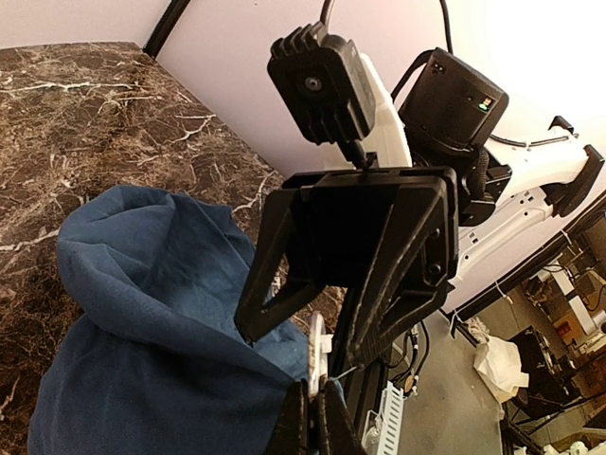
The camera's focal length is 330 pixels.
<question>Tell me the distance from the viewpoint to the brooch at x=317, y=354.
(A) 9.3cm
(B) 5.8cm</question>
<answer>(A)</answer>
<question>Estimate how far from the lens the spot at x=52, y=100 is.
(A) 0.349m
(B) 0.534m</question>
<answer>(A)</answer>
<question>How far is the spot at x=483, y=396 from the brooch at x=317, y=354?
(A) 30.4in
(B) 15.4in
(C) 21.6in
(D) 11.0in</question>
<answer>(A)</answer>
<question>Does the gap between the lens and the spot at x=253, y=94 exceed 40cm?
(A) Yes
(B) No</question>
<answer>(A)</answer>
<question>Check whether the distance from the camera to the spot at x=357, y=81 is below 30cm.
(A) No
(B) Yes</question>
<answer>(B)</answer>
